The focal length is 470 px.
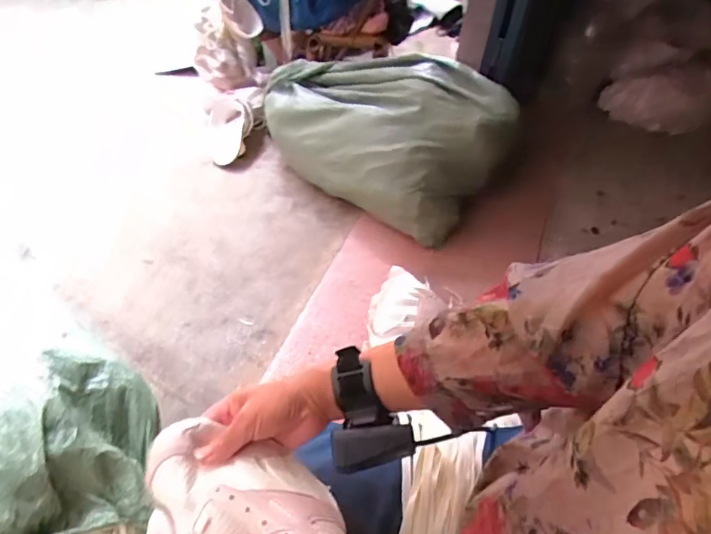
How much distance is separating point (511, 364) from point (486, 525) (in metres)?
0.13

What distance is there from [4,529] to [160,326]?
1.788 ft

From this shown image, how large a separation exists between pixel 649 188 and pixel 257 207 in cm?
133.1

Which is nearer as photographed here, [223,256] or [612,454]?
[612,454]

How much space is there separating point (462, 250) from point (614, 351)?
1.22 metres

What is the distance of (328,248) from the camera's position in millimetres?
1340

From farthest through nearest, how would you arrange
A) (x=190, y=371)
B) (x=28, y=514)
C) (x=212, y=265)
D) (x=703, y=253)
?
1. (x=212, y=265)
2. (x=190, y=371)
3. (x=28, y=514)
4. (x=703, y=253)

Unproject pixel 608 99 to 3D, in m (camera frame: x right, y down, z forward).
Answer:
(0.969, -0.640, 1.788)

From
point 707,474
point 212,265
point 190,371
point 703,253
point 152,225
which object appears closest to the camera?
point 707,474

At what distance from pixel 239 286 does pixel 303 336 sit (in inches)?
10.09

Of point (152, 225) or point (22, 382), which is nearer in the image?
point (22, 382)

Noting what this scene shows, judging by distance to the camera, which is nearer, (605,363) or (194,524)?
(605,363)

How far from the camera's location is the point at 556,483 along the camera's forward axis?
0.28m

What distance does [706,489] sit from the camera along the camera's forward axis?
197 millimetres

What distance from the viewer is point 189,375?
105.5 cm

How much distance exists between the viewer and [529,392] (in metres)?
0.33

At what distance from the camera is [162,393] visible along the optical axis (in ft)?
3.32

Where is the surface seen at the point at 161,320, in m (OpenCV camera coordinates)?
(-0.467, 0.130, 1.122)

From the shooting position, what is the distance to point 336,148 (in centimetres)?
126.0

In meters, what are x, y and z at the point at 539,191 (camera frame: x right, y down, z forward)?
(0.602, -0.247, 1.523)

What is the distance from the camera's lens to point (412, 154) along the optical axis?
117.8cm

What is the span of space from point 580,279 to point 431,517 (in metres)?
0.27

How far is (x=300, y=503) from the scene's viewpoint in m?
0.37
